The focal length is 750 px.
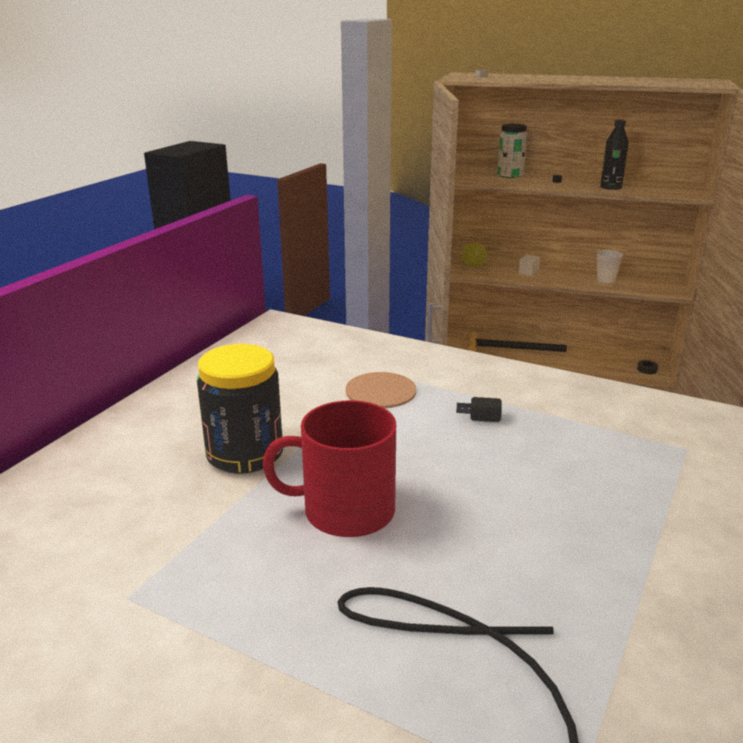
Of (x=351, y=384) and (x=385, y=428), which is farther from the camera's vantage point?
(x=351, y=384)

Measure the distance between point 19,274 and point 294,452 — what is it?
3.759m

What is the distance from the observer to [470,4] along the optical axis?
4.419 m

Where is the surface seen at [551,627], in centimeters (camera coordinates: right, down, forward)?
(14.0, 19.9, 58.6)

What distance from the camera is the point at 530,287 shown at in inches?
89.17

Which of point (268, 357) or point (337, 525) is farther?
point (268, 357)

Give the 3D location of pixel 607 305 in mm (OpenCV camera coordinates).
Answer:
(770, -217, 2455)

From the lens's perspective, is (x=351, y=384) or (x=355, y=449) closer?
(x=355, y=449)

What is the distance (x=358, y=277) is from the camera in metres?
2.993

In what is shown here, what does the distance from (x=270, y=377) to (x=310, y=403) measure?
6.34 inches

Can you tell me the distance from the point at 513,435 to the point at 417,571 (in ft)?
0.822

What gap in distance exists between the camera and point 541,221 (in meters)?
2.392

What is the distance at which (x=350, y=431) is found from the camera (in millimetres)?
738

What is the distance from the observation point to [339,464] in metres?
0.655

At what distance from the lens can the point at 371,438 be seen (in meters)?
0.736

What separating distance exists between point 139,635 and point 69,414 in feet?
1.204

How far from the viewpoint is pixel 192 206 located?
3339 millimetres

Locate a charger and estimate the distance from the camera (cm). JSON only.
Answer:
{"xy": [482, 409], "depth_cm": 86.1}

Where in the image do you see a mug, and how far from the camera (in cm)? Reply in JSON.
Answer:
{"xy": [343, 475], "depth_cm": 66.0}
